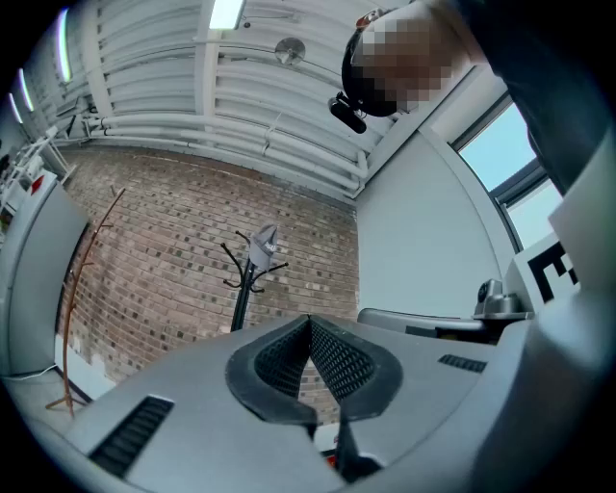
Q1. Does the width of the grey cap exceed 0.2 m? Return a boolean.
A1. false

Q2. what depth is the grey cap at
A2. 0.640 m

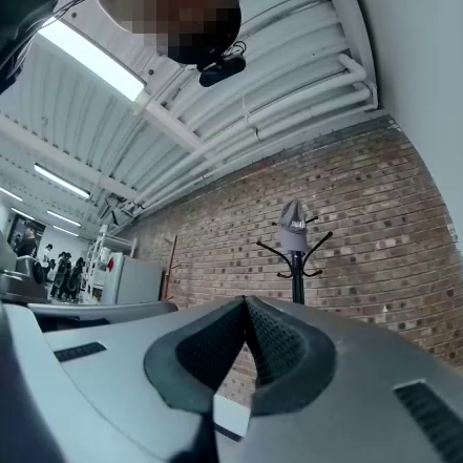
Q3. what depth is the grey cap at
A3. 0.641 m

